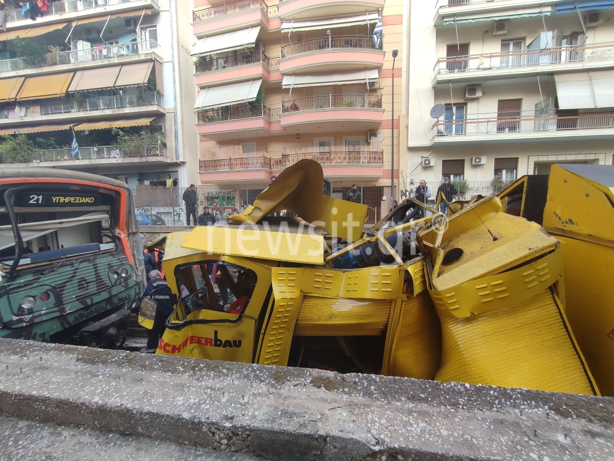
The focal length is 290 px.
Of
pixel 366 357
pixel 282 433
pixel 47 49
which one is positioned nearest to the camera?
pixel 282 433

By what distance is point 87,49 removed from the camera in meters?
18.6

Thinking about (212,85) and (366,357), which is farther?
(212,85)

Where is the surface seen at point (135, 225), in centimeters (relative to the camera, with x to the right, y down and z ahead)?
(-272, -7, 455)

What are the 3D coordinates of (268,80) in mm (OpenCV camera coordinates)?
(-2153, -8495, 16219)

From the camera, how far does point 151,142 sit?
1778 centimetres

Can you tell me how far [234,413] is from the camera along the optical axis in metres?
1.13

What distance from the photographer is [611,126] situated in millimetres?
12547

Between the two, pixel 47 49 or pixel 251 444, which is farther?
pixel 47 49

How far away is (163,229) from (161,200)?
1.95 m

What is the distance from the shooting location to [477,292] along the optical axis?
1.94m

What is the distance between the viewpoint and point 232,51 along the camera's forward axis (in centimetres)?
1636

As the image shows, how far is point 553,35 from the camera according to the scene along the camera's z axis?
1309cm

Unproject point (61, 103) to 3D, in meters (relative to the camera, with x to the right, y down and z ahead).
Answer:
(-16.28, -8.42, 19.06)

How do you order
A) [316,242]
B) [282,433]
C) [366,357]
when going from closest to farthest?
[282,433], [316,242], [366,357]

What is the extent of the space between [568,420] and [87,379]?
2.05m

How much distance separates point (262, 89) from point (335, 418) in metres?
17.6

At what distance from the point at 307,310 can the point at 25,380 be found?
5.34 ft

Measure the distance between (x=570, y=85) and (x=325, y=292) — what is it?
56.2 feet

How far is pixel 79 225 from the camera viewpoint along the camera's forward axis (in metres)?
3.95

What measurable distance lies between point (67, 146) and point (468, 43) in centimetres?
2560

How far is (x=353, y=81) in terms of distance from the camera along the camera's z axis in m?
14.5

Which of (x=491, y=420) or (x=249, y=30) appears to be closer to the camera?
(x=491, y=420)
